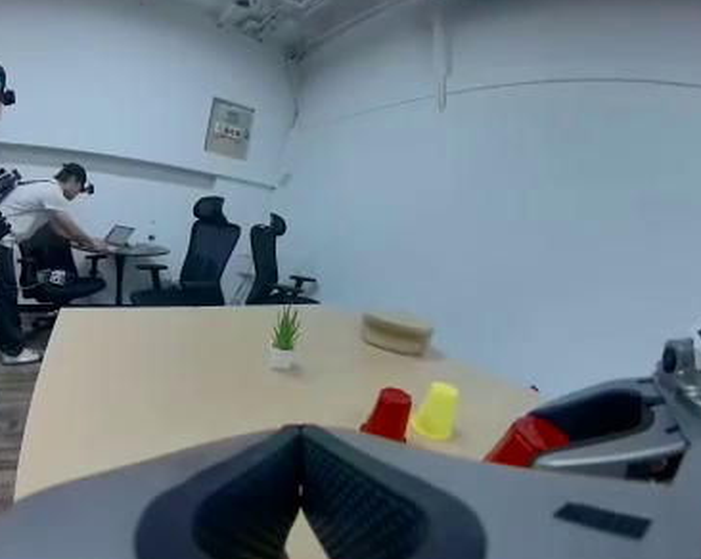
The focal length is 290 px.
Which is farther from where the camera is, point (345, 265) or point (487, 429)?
point (345, 265)

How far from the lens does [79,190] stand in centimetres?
136.4

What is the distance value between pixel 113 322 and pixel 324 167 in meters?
2.347

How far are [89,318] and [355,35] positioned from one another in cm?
305.3

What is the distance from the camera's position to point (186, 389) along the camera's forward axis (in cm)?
40.2

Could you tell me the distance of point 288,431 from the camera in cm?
9.8

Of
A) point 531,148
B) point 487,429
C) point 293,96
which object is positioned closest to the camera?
point 487,429

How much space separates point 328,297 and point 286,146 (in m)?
1.741

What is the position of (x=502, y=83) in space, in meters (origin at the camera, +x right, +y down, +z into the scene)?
(0.959, -1.166, 1.513)

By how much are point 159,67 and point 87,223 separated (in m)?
1.540

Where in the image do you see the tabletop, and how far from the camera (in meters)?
(159,385), 0.387 meters

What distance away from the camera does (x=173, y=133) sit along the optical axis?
211.9cm

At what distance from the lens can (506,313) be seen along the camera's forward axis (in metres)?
1.551

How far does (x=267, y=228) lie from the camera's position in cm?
211.4

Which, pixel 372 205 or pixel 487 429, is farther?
pixel 372 205

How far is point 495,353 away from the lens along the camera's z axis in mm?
1587

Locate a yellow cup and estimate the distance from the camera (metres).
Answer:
[437, 410], 0.446 metres

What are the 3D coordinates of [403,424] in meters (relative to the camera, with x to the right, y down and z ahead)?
(0.081, 0.207, 0.396)

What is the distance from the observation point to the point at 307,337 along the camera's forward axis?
771 mm
